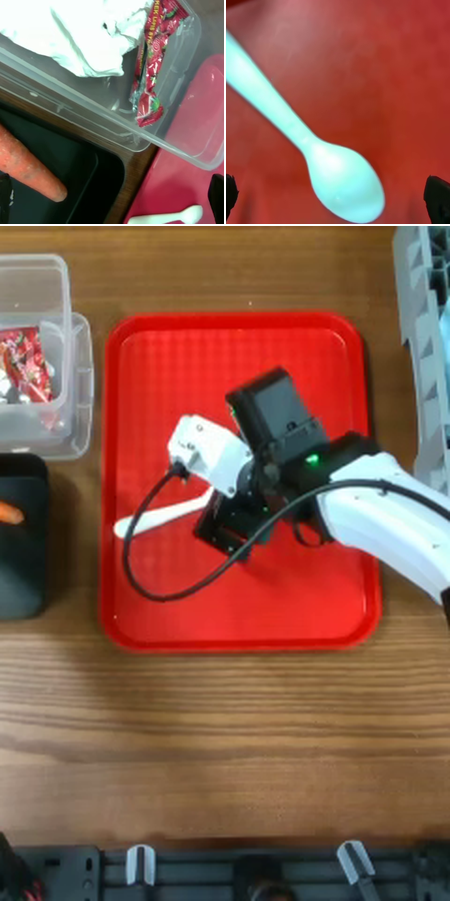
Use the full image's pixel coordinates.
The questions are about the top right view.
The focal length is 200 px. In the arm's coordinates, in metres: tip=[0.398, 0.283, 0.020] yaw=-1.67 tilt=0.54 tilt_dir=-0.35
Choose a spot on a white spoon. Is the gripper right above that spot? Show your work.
White spoon: at (288, 125)
Spot straight below the gripper: (323, 175)
Offset right in the picture ≈ -0.021 m
Offset up in the picture ≈ 0.029 m
Picture right, in the arm's axes = (cos(yaw), sin(yaw)) = (cos(-1.67), sin(-1.67)) = (-0.099, -0.995)
Picture up, in the arm's axes = (-sin(yaw), cos(yaw)) = (0.995, -0.099)
Move = offset right × picture right + offset up × picture up = -0.021 × (-0.099, -0.995) + 0.029 × (0.995, -0.099) = (0.031, 0.018) m
Goal = tip + move = (0.398, 0.283) + (0.031, 0.018) = (0.429, 0.301) m
Distance to move = √(0.031² + 0.018²) = 0.036 m
Lined up (within 0.02 m)? 0.036 ≥ 0.02, so no
